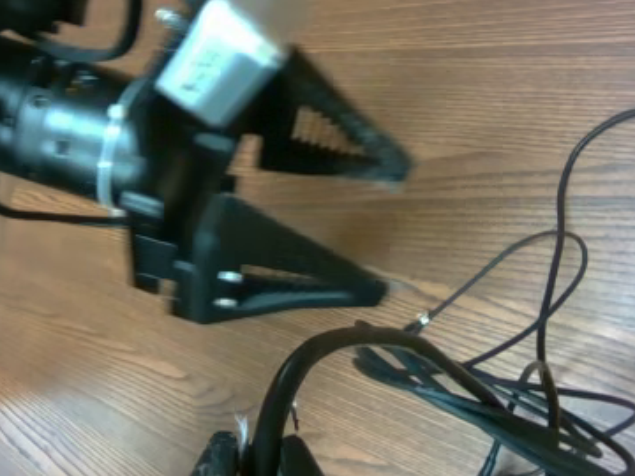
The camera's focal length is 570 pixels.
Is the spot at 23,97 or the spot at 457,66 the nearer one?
the spot at 23,97

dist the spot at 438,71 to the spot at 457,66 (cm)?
roughly 1.8cm

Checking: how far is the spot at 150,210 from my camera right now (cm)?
roughly 21.7cm

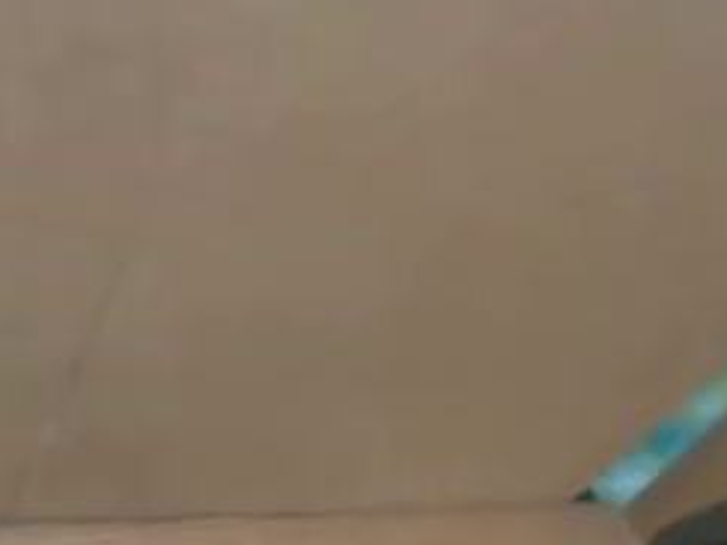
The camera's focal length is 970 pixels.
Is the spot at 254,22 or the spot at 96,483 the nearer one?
the spot at 254,22

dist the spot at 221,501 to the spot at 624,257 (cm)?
roughly 40.1cm

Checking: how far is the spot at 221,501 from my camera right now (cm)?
roughly 85.7cm

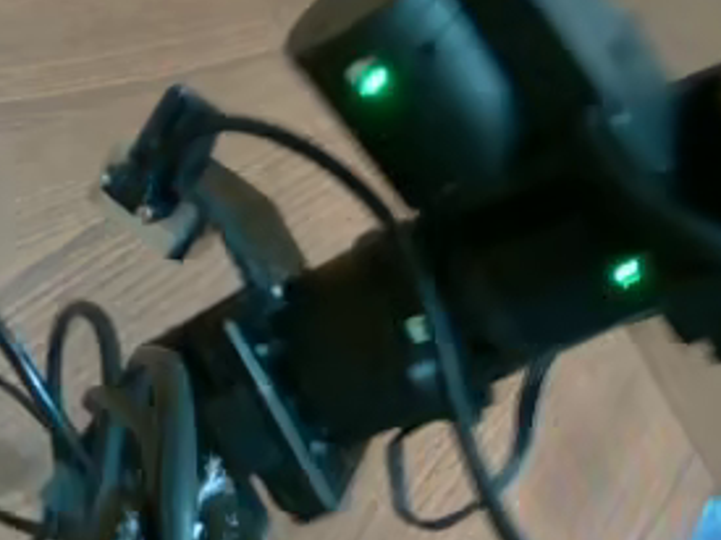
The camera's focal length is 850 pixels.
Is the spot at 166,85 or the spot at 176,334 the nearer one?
the spot at 176,334

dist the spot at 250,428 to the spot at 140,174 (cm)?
roughly 8.8cm

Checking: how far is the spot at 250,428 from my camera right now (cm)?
roughly 24.9cm

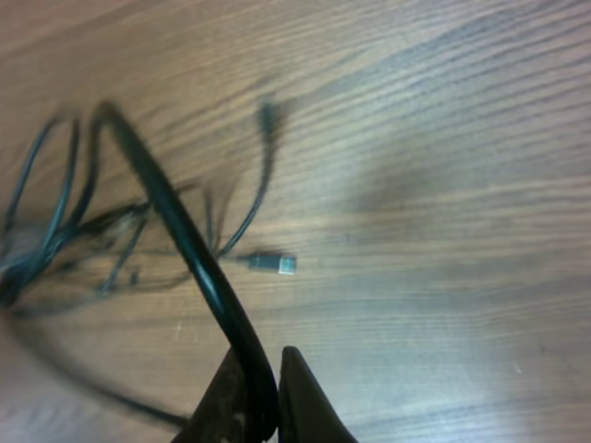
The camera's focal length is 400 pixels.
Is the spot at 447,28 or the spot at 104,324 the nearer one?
the spot at 447,28

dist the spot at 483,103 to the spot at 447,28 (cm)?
roughly 6.0cm

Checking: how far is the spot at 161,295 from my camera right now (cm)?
roughly 37.4cm

